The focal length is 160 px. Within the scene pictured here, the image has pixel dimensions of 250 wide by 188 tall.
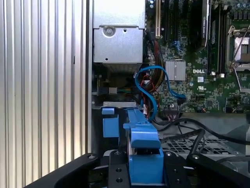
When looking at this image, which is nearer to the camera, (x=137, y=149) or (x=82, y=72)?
(x=137, y=149)

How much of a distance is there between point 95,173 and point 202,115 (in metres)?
0.33

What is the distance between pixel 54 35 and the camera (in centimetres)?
35.2

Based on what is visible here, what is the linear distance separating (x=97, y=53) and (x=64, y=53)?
0.642 ft

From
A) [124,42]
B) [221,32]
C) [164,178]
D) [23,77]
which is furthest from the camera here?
[23,77]

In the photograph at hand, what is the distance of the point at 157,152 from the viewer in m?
0.11

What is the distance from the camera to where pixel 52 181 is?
80mm

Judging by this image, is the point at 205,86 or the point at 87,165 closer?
the point at 87,165

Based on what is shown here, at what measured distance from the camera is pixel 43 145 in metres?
0.36

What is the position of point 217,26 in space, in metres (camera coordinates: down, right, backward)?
(-0.147, 0.196, -0.322)

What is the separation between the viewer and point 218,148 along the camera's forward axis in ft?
0.97

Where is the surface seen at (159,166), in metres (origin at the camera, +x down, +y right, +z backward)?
(0.046, 0.023, -0.101)

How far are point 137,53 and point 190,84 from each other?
0.626 ft

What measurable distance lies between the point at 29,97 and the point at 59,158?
158 millimetres

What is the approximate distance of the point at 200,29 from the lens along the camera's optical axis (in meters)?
0.27

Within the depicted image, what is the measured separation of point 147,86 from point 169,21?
160 mm

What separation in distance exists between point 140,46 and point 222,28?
242 millimetres

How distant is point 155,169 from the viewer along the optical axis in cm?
10.1

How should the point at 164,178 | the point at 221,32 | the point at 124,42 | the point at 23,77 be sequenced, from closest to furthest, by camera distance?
the point at 164,178, the point at 124,42, the point at 221,32, the point at 23,77

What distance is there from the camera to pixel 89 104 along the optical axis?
0.20 metres

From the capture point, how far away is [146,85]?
294 mm

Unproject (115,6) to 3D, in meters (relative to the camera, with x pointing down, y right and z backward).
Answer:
(-0.112, -0.012, -0.192)

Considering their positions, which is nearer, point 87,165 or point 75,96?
point 87,165
